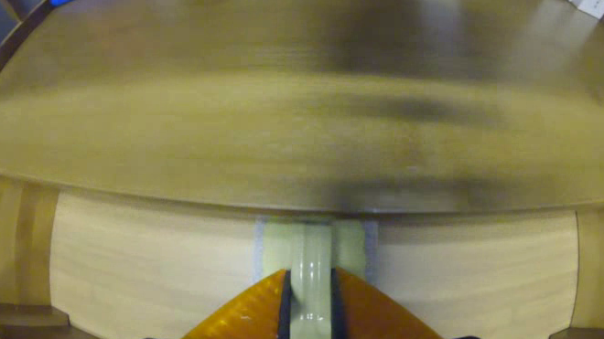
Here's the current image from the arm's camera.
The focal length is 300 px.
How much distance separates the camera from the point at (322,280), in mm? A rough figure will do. 134
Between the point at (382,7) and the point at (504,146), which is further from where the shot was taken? point at (382,7)
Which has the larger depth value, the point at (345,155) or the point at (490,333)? point at (490,333)
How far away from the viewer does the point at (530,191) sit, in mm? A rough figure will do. 81
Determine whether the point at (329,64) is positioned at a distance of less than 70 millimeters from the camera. no
